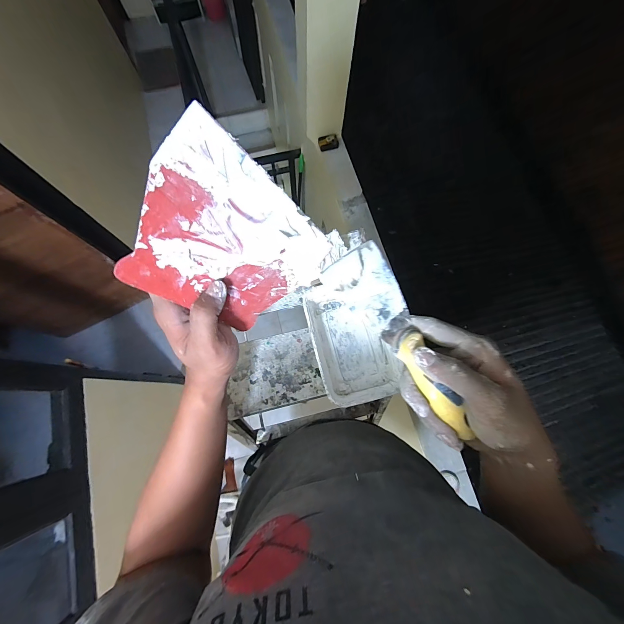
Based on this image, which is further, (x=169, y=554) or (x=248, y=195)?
(x=169, y=554)

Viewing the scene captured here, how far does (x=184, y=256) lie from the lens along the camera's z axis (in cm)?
23.6

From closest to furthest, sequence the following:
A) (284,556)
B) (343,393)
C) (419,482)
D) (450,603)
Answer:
(450,603), (284,556), (419,482), (343,393)

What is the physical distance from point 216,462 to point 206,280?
0.751ft

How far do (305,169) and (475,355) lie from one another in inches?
78.54

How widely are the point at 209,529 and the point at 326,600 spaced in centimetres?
24.7

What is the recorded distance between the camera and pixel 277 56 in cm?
214.0

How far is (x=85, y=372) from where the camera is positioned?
1.313 meters

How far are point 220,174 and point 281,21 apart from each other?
2.493 metres

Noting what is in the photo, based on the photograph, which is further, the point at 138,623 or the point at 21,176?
the point at 21,176

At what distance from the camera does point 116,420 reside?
1329 millimetres

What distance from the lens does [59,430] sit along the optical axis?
113.7 cm

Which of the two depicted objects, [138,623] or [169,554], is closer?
[138,623]

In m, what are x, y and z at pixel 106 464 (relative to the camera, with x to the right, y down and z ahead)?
(-0.858, 0.636, 1.235)

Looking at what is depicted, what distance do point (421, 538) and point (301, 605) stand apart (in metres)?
0.115

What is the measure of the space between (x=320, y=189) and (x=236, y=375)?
5.244 feet

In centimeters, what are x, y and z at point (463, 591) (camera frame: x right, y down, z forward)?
(10.2, 18.9, 20.0)

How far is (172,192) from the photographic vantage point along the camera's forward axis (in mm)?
207

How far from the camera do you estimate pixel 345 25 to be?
42.62 inches

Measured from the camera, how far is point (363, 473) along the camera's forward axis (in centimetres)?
33.9

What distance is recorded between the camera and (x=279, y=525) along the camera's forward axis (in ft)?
0.824

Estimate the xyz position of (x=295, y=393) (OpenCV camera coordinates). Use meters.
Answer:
(-0.024, 0.119, 0.435)

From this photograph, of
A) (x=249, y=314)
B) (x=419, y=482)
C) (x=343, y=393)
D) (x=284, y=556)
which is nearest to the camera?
(x=284, y=556)
